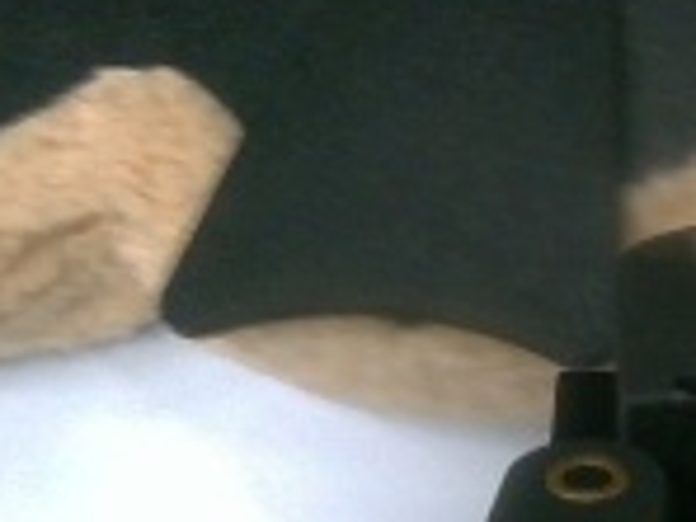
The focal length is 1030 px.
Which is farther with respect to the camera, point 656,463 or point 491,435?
point 491,435

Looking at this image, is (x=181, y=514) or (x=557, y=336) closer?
(x=557, y=336)

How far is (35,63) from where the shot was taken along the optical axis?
0.15 meters

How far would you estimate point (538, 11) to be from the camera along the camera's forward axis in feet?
0.43

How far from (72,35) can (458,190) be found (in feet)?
0.20

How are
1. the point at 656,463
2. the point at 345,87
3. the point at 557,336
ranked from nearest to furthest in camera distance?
the point at 656,463, the point at 557,336, the point at 345,87

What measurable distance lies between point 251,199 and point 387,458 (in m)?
0.04

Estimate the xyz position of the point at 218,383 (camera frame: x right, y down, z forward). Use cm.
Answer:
(-1.7, 1.7, 15.4)

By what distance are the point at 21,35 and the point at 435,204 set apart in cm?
6.6

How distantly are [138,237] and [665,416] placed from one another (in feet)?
0.26

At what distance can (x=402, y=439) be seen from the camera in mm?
140

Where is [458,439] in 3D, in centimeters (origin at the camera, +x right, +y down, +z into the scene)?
(1.4, 2.3, 13.2)

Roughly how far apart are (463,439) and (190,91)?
58 millimetres

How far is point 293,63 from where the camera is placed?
139 millimetres

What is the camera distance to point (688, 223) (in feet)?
0.37

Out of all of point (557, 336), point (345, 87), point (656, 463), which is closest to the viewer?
point (656, 463)

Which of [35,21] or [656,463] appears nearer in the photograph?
[656,463]

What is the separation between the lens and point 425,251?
0.391ft

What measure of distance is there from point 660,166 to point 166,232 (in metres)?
0.06

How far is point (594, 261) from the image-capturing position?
11.2 cm

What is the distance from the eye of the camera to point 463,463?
132 mm

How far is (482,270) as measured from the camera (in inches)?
4.56

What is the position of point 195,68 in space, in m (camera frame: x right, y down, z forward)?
(-0.019, -0.025, 0.144)
